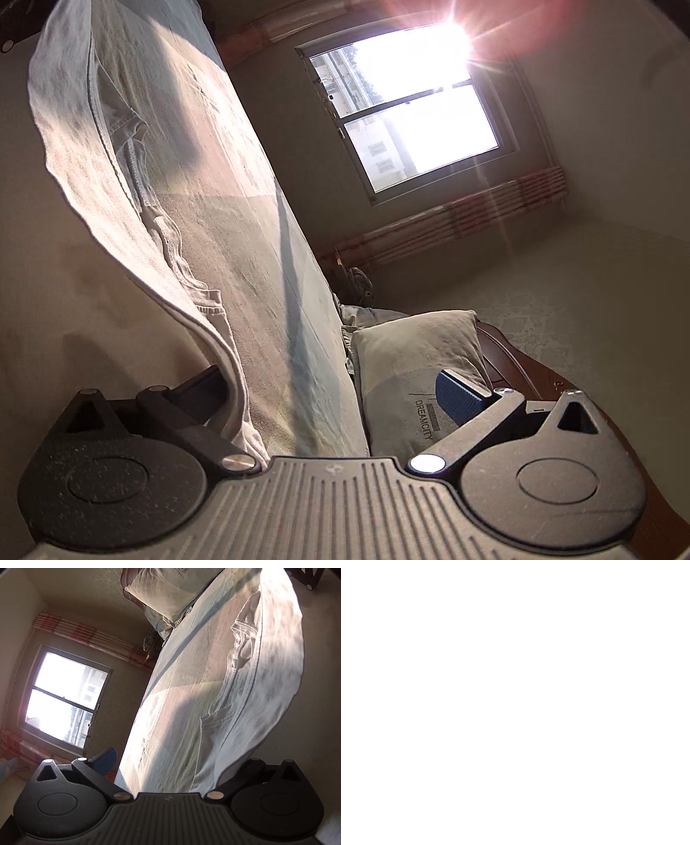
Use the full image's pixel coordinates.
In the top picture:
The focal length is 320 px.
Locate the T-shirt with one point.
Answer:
(78, 129)

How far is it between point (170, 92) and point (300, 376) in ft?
1.415

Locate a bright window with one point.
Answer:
(413, 112)

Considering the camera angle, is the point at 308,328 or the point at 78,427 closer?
the point at 78,427

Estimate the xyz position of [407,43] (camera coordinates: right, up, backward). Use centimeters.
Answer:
(61.0, 209.1, -198.4)

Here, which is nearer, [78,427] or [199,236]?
[78,427]

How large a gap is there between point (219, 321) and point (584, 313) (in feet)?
5.405

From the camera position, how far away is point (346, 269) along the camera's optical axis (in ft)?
5.651

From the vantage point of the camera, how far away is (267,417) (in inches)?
10.65

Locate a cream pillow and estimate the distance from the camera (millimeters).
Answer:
(413, 357), 766 millimeters

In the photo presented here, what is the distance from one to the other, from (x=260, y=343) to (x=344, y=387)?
0.391 metres

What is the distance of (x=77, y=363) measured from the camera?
97 mm

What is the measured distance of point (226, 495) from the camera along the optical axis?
47 mm

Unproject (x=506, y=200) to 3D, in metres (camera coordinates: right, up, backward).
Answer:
(1.351, 0.748, -2.163)

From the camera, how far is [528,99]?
2020 mm

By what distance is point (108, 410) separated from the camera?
0.066m

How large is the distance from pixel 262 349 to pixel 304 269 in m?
0.582

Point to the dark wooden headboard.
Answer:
[517, 352]

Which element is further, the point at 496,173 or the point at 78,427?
the point at 496,173

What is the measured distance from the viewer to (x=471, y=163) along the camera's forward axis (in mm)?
2258

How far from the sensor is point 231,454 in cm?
6.1
